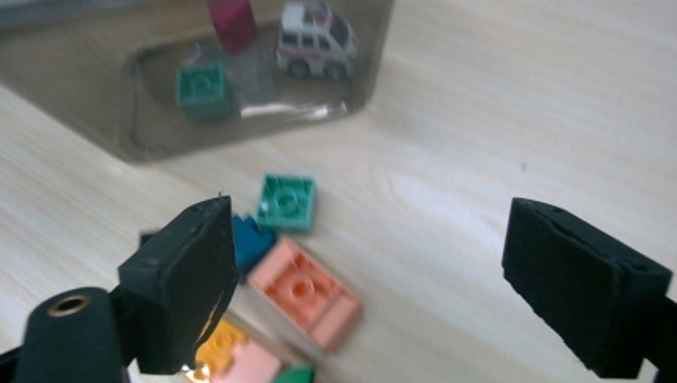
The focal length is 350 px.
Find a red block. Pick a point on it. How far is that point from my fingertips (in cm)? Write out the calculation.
Where the fingertips would meet: at (365, 211), depth ~ 11.2 cm
Red block: at (235, 27), depth ~ 15.9 cm
Forward = object depth - fingertip depth = 15.9 - 11.2 = 4.7 cm
Right of the fingertips ~ -5.6 cm
Down from the fingertips ~ -8.2 cm
Distance = sqrt(forward**2 + right**2 + down**2) = sqrt(4.7**2 + (-5.6)**2 + (-8.2)**2) = 11.0 cm
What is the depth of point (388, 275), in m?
0.21
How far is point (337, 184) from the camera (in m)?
0.24
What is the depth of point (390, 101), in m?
0.27
